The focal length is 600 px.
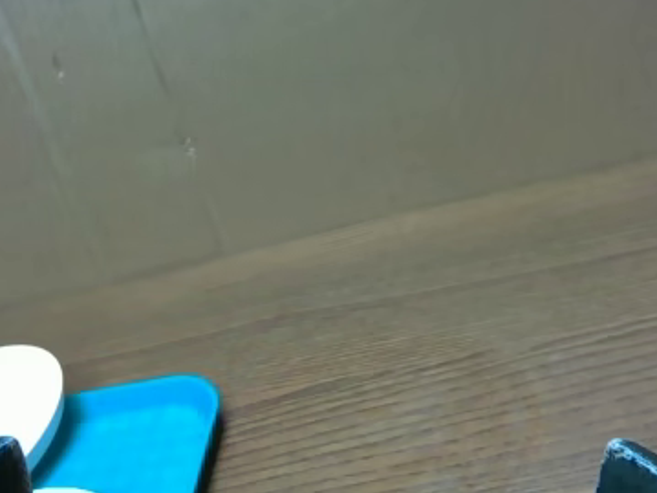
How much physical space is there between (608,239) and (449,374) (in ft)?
0.622

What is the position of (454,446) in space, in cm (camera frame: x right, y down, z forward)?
(6.9, 11.0, 32.7)

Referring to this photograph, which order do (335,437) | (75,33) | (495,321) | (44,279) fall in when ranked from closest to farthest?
(335,437) < (495,321) < (75,33) < (44,279)

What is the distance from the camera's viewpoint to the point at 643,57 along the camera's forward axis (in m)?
0.552

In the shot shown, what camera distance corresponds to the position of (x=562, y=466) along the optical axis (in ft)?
0.975

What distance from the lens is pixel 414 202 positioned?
2.051ft

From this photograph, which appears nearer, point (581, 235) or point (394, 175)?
point (581, 235)

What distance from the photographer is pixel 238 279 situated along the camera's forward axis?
0.586 metres

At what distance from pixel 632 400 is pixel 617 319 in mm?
75

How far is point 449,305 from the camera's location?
0.450 m

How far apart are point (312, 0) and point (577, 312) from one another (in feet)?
1.161

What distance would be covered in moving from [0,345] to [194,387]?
1.007 ft

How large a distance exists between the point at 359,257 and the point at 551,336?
211 millimetres

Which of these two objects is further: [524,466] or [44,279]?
[44,279]

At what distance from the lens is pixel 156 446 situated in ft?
1.267

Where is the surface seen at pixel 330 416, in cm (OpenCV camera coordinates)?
(0.1, 10.8, 37.4)

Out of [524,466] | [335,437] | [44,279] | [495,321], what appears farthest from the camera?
[44,279]

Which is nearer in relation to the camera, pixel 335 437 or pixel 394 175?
pixel 335 437

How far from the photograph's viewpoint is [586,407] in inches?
12.84

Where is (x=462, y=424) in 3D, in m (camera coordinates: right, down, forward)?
(0.076, 0.102, 0.341)

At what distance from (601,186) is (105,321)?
0.492 m

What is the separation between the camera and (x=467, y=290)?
461mm

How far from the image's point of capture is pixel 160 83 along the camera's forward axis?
583 millimetres
